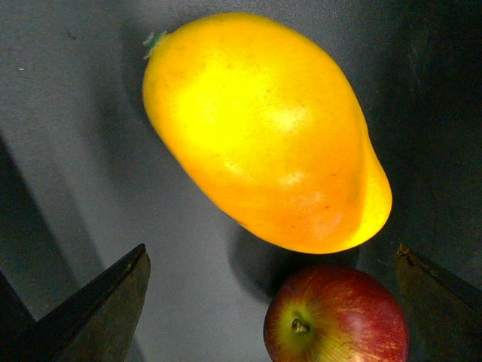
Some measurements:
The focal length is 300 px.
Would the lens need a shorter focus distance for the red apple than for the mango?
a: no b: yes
a
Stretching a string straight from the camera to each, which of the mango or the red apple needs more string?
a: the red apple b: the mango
a
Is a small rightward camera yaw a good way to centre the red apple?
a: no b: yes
b
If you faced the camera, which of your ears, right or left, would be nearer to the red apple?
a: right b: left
b
